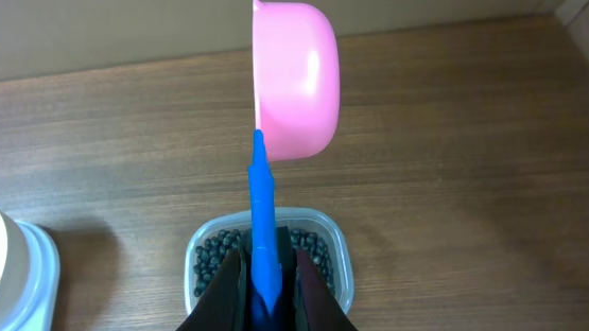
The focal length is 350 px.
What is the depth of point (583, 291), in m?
0.363
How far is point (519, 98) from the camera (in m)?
0.475
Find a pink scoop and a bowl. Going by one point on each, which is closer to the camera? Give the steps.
Pink scoop: pixel (296, 69), depth ≈ 12.9 cm
Bowl: pixel (302, 219), depth ≈ 35.1 cm
Compare the depths: 12.9 < 35.1
Closer to the camera: pink scoop
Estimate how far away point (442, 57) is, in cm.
51.8
